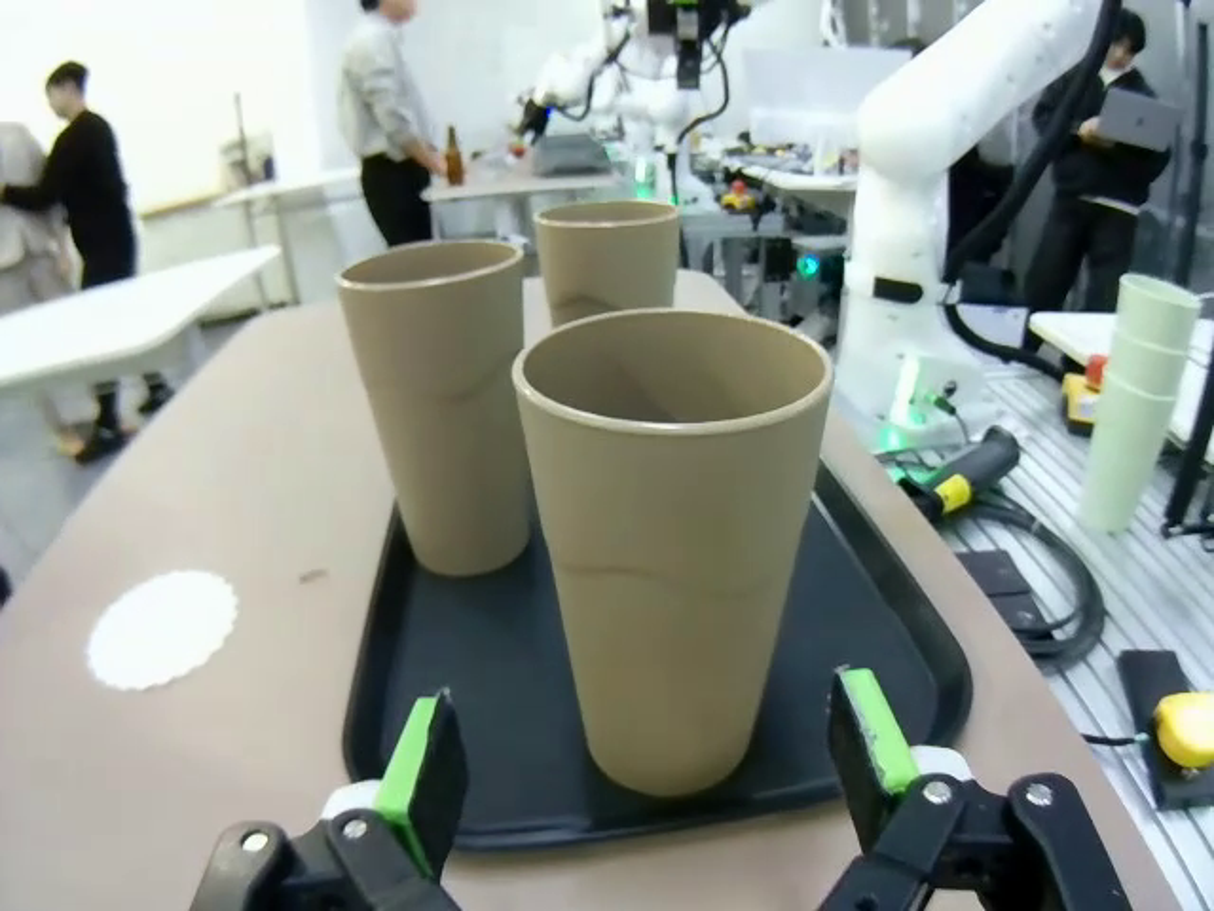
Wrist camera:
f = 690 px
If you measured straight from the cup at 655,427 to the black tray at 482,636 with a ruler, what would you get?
About 20.2 cm.
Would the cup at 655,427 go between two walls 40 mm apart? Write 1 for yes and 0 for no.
0
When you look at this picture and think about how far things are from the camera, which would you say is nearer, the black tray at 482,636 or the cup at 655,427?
The cup.
